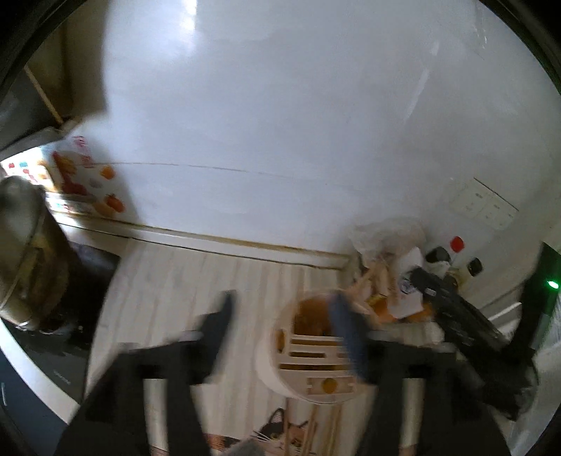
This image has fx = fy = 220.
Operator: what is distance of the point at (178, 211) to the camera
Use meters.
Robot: 0.396 meters.
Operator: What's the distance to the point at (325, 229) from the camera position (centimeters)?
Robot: 41.9 centimeters.
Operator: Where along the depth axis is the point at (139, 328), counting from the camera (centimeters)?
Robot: 34.6 centimeters.
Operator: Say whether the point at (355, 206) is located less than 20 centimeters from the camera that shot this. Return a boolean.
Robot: False
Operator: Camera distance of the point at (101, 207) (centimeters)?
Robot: 39.2 centimeters.
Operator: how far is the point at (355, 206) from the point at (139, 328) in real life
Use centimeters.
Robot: 49.1 centimeters.
